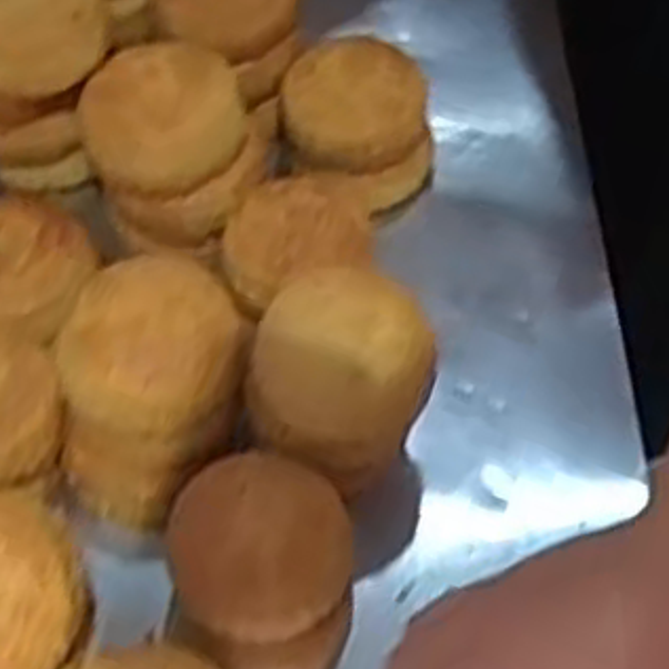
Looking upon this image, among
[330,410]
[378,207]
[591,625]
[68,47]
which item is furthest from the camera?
[378,207]

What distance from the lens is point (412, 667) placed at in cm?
43.2

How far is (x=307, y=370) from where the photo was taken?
503 mm

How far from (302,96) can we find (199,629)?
0.814 ft

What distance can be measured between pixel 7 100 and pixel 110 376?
0.157 meters

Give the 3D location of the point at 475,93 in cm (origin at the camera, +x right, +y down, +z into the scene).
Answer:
(7.3, -12.4, 67.2)

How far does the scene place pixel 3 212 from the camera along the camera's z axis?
0.603m

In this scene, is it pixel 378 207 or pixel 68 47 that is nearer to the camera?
pixel 68 47

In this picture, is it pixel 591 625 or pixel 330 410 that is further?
pixel 330 410

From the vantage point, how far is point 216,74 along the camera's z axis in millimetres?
590

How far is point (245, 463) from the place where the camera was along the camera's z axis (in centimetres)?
51.3

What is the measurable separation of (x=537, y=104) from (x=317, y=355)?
232 millimetres

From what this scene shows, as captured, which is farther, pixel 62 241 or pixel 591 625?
pixel 62 241

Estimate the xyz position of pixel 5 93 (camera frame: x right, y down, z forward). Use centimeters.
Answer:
(-14.7, -10.7, 58.0)

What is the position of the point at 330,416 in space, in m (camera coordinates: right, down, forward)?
(-0.002, 0.031, 0.504)

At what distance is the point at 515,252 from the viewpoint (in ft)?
2.062

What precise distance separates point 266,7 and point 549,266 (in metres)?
0.180

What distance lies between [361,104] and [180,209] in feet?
0.329

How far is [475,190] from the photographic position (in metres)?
0.648

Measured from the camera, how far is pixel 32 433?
0.534m

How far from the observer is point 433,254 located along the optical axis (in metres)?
0.639

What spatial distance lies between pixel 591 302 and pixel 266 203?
0.157m

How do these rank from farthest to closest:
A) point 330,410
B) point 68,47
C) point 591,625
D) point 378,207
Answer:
1. point 378,207
2. point 68,47
3. point 330,410
4. point 591,625
